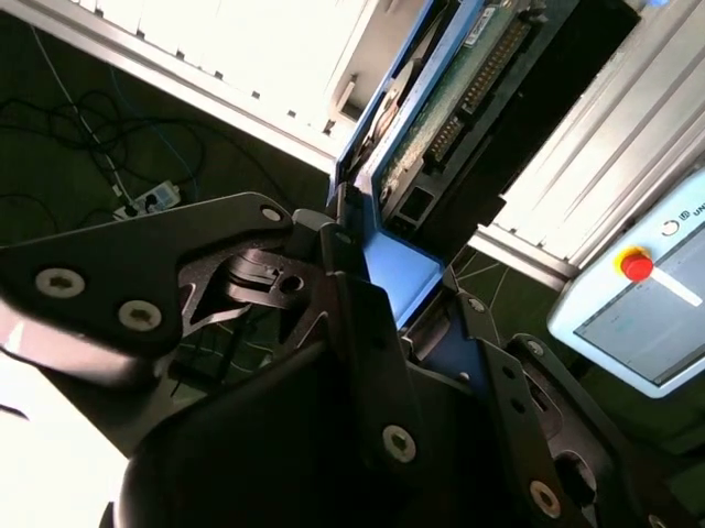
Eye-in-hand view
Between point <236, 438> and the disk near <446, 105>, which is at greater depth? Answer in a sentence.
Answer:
Comparing point <236, 438> with the disk near <446, 105>, the object at greater depth is the disk near <446, 105>.
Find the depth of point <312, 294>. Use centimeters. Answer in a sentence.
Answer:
Point <312, 294> is at a depth of 10 cm.
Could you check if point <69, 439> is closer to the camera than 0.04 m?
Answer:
Nope
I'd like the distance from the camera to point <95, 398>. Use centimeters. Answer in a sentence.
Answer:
From where the picture was taken, point <95, 398> is about 6 cm away.
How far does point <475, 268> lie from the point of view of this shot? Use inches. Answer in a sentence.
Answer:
Point <475, 268> is at a depth of 59 in.
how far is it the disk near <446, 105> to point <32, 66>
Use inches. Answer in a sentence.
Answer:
The actual distance between the disk near <446, 105> and point <32, 66> is close to 60 in.
